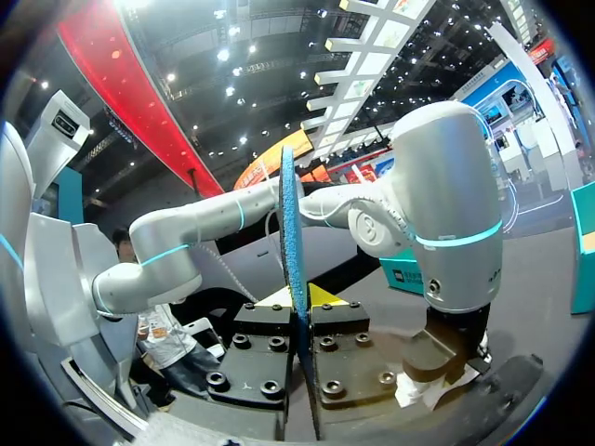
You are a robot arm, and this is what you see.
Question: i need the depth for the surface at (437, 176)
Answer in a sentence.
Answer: The range from the camera to the surface at (437, 176) is 0.12 metres.

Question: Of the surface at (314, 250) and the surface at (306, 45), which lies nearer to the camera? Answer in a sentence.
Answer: Checking the surface at (314, 250) against the surface at (306, 45), the one with less depth is the surface at (314, 250).

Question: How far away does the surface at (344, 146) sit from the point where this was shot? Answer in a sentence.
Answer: The depth of the surface at (344, 146) is 7.59 metres.

